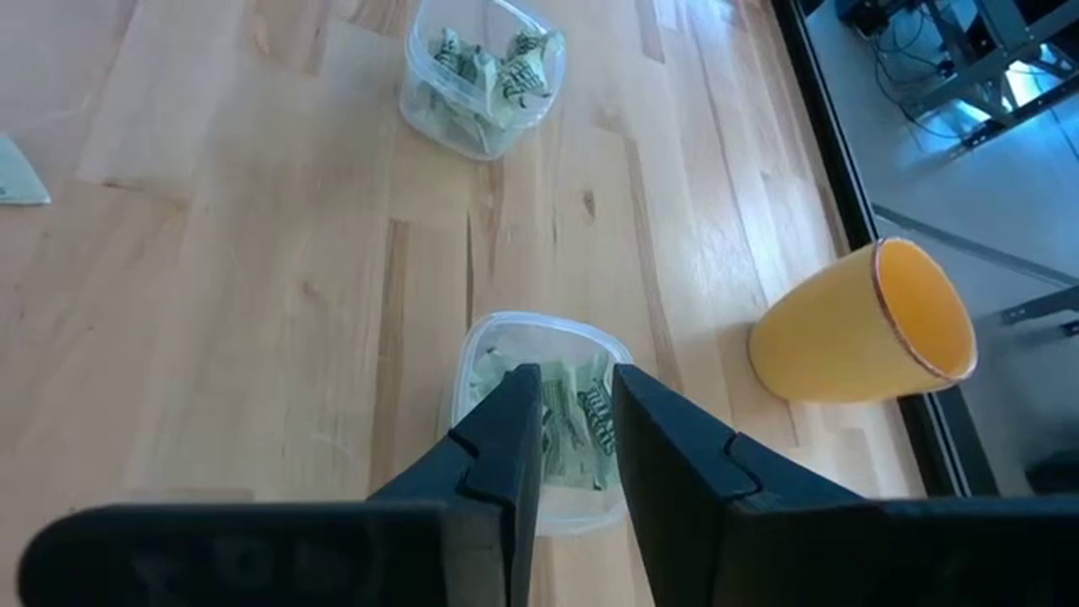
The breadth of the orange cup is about 80 millimeters.
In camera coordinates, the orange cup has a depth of 292 millimeters.
